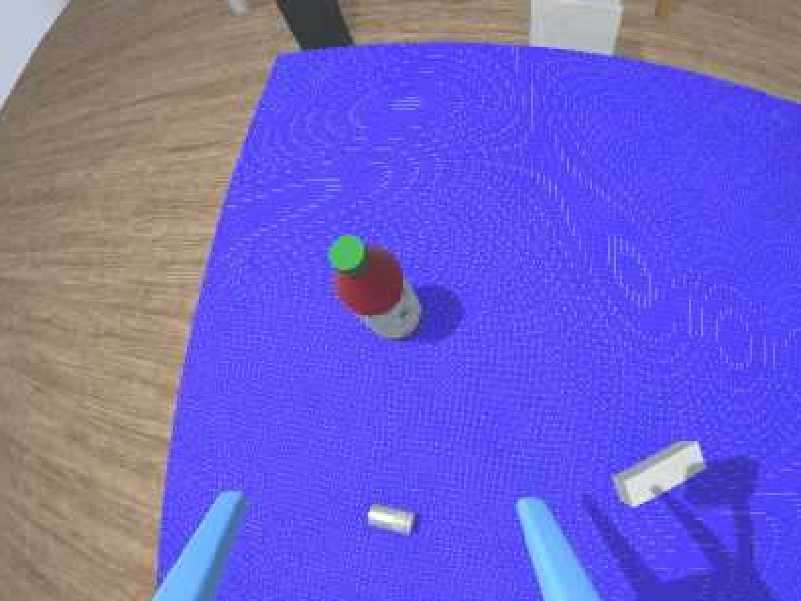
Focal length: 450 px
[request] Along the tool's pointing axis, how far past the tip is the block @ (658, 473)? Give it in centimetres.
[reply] 23.9 cm
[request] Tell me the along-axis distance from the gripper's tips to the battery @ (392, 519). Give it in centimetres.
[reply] 28.5 cm
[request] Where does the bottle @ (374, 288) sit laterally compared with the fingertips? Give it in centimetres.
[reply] 1.1 cm to the left
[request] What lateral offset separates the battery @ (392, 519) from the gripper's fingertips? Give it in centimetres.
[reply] 0.6 cm to the right
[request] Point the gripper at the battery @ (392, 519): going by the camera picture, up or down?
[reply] down
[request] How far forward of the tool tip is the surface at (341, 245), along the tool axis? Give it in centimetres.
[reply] 27.1 cm
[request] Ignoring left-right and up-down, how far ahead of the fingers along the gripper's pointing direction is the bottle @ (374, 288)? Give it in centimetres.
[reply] 28.9 cm
